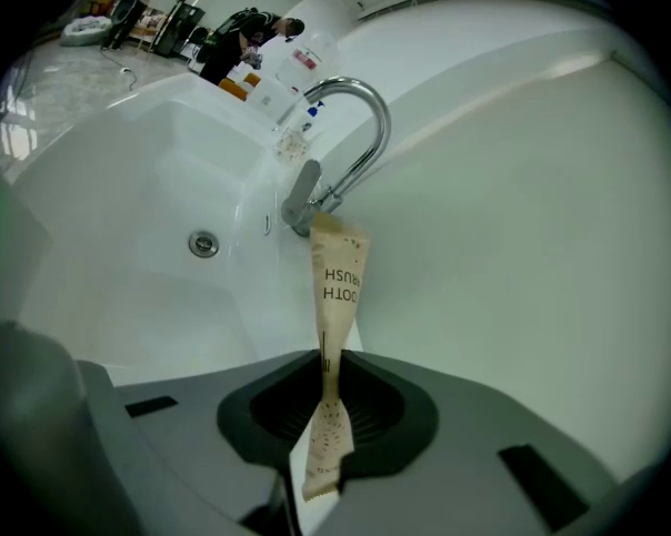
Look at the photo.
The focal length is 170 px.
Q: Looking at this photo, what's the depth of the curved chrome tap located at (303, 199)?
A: around 23.4cm
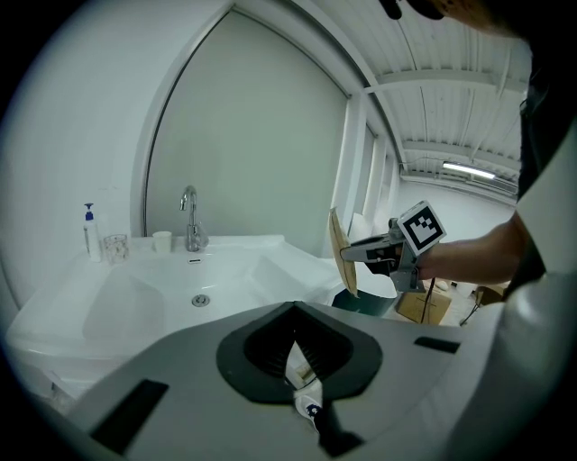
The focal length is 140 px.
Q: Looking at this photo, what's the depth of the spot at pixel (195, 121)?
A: around 49.3cm
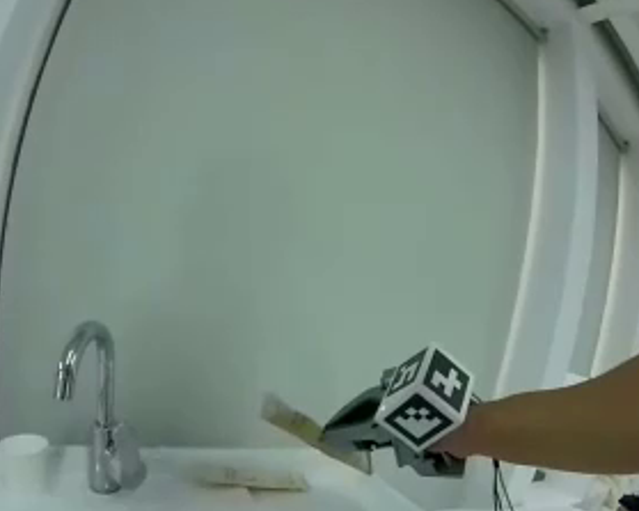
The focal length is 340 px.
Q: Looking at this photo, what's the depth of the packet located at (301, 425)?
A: around 40.1cm
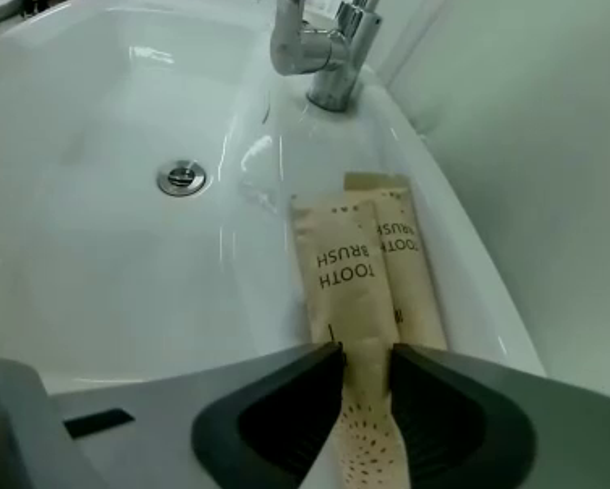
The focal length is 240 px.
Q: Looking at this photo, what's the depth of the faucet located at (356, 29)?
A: around 17.1cm
